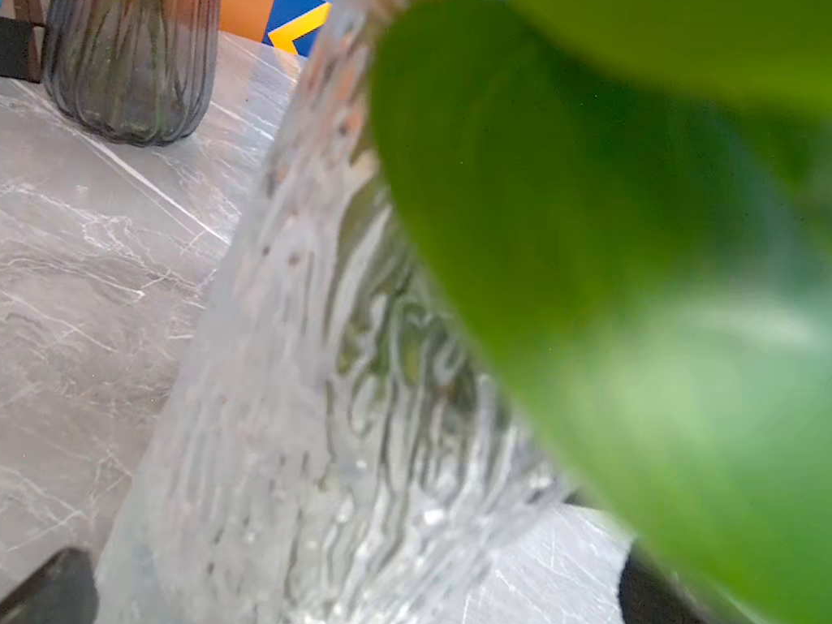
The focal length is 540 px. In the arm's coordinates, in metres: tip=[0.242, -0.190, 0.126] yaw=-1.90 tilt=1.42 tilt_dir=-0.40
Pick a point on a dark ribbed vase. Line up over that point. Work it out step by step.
Dark ribbed vase: at (131, 40)
Where the gripper would land: below the image
Offset right in the image ≈ -0.125 m
Offset up in the image ≈ 0.282 m
Image right, in the arm's axes = (cos(yaw), sin(yaw)) = (cos(-1.90), sin(-1.90)) = (-0.323, -0.946)
Image up, in the arm's axes = (-sin(yaw), cos(yaw)) = (0.946, -0.323)
Move = offset right · image right + offset up · image up = -0.125 · (-0.323, -0.946) + 0.282 · (0.946, -0.323) = (0.307, 0.027) m
New position = tip + move = (0.242, -0.190) + (0.307, 0.027) = (0.549, -0.163) m
Length of the move = √(0.307² + 0.027²) = 0.308 m
Already lined up (within 0.02 m)? 0.308 ≥ 0.02, so no
